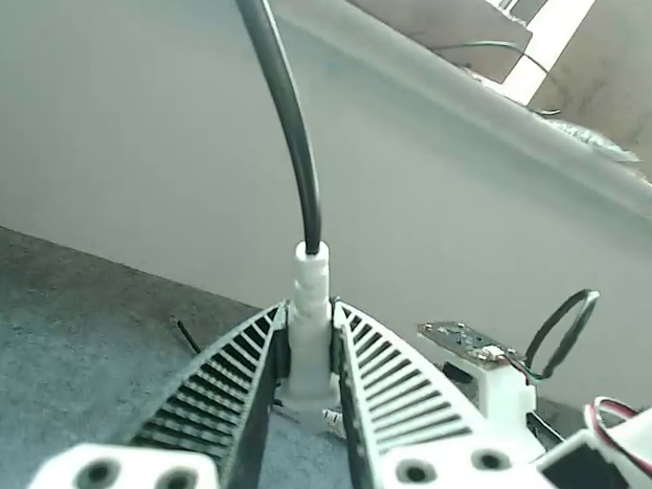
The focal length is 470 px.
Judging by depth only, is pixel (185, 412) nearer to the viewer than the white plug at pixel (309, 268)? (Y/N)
Y.
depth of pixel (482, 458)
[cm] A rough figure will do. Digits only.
8
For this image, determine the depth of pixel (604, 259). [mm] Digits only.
501
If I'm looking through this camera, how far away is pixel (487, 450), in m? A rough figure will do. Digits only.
0.08
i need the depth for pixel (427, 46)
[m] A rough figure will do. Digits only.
0.39
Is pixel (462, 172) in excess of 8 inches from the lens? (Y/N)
Y.
